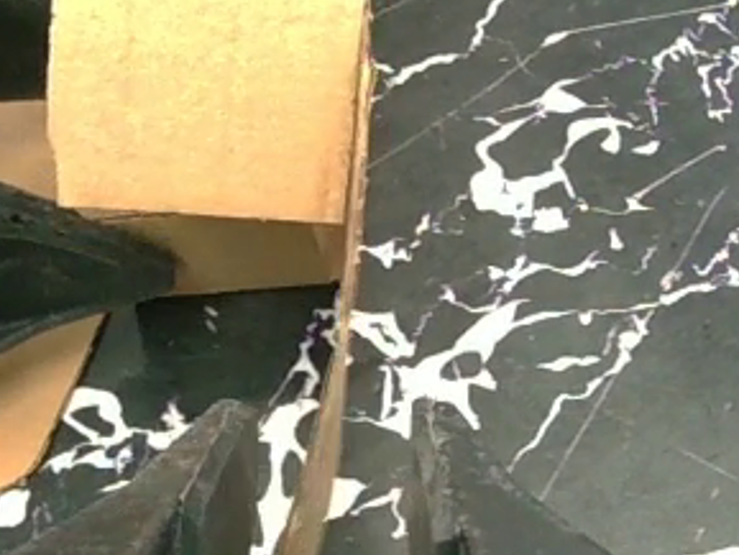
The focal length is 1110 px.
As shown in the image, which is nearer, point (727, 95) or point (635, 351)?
point (635, 351)

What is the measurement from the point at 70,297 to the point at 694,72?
6.18 inches

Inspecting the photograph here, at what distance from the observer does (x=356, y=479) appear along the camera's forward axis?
228 millimetres

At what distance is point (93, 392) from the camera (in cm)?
24.2

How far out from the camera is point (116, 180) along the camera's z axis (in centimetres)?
17.5

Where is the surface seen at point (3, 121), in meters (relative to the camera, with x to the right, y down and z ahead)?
(-0.090, -0.038, 0.273)

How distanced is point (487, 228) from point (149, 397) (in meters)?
0.084

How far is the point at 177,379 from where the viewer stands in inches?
9.53

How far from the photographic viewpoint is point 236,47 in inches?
6.49

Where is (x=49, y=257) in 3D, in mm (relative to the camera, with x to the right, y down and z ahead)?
(-60, -4, 207)

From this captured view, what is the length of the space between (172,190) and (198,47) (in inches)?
0.97

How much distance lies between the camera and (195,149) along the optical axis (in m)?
0.174

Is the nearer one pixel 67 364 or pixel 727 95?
pixel 67 364

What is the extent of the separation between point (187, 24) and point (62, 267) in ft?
0.224

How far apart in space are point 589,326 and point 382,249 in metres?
0.050

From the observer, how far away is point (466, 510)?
104 mm

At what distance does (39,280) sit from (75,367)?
0.039m

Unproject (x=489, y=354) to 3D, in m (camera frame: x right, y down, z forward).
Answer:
(0.026, 0.017, 0.239)

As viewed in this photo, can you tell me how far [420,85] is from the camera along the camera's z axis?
0.275m

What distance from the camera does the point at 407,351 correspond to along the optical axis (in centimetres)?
24.1
